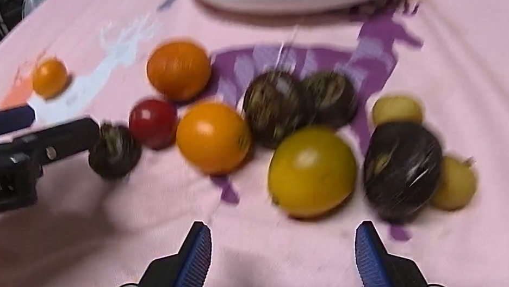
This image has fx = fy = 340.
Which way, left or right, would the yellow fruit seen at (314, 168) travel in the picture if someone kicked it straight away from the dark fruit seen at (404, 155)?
Left
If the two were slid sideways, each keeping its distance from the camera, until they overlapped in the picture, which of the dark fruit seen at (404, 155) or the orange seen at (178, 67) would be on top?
The dark fruit
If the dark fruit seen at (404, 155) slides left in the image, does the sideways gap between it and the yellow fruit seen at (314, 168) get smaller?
Yes
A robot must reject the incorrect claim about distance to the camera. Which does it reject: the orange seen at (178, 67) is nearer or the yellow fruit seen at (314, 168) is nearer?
The orange is nearer
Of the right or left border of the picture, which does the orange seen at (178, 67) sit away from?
Right
